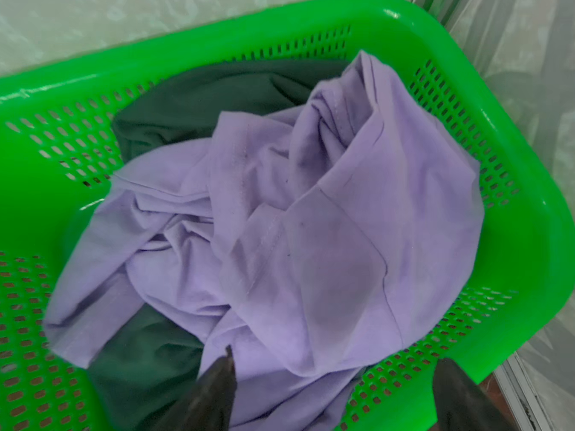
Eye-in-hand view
> Which side of the image would the basket at (x=24, y=146) move toward on its way to the cloth at (x=294, y=233), the left or the right?
right
> Judging by the image, which way, down or up, should the basket at (x=24, y=146) go to reach the cloth at (x=294, y=233)?
down
